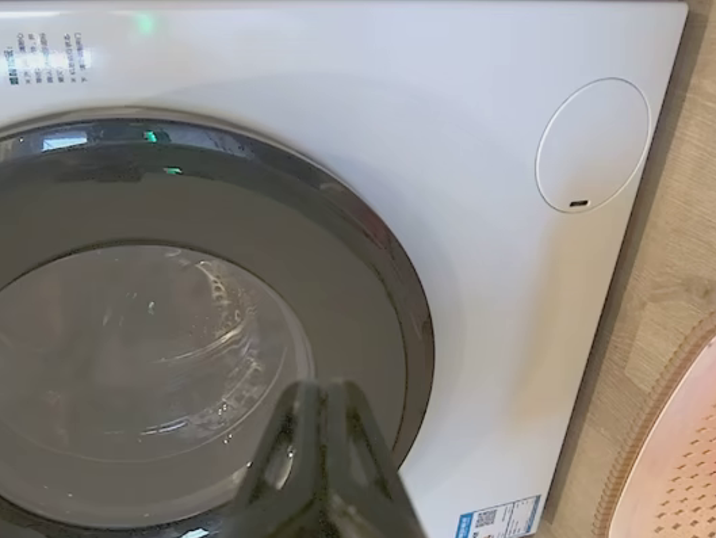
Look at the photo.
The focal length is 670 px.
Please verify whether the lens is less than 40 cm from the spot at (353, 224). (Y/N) N.
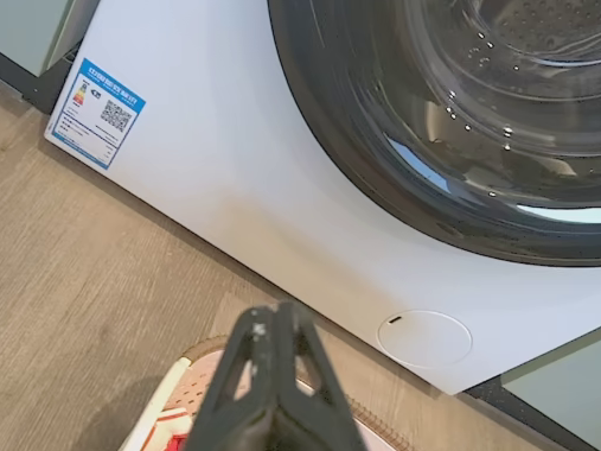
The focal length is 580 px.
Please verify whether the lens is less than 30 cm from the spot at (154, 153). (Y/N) N.
